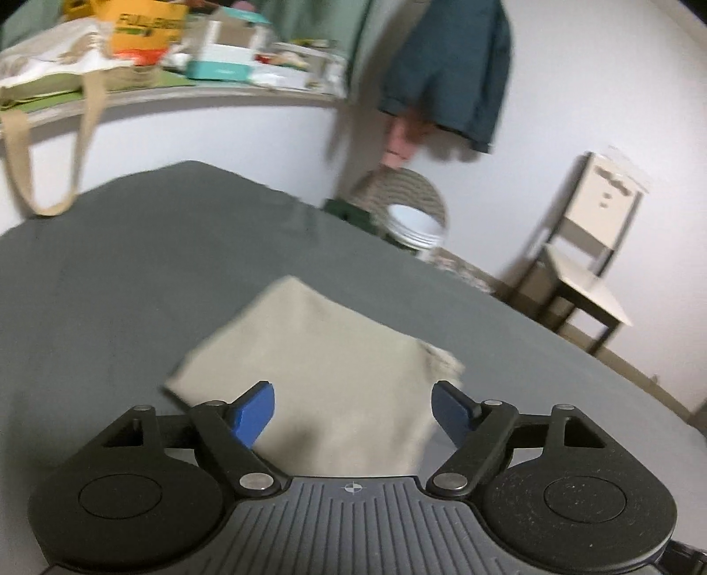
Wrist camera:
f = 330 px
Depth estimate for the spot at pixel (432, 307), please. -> 0.403m
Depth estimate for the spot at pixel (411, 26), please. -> 0.984m
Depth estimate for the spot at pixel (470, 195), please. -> 1.442m
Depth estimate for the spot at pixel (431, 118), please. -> 0.970m
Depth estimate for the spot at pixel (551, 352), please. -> 0.428m
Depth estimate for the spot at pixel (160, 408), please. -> 0.192m
